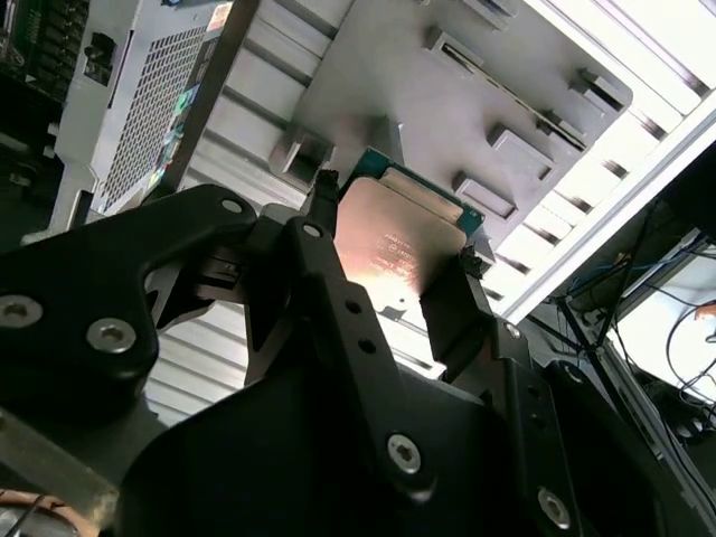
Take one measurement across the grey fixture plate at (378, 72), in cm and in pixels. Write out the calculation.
Physical span ≈ 21.6 cm
Edges: (336, 37), (572, 166)
Span in pixels = √((572 - 336)² + (166 - 37)²) = 269 px
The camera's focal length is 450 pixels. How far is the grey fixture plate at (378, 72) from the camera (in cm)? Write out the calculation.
Distance from the camera = focal length · physical span / span in pixels = 450 · 21.6 / 269 = 36.1 cm
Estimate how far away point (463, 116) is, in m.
0.35
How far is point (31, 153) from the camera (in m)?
0.35
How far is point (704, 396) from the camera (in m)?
1.56
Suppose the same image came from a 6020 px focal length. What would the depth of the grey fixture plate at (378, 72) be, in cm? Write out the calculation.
Distance from the camera = focal length · physical span / span in pixels = 6020 · 21.6 / 269 = 483.4 cm
